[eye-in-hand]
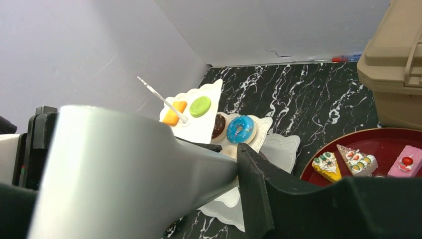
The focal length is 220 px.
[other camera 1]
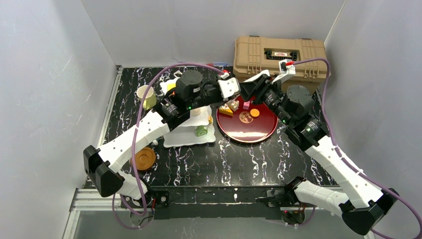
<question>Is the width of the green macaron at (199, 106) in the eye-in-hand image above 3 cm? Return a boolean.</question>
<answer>True</answer>
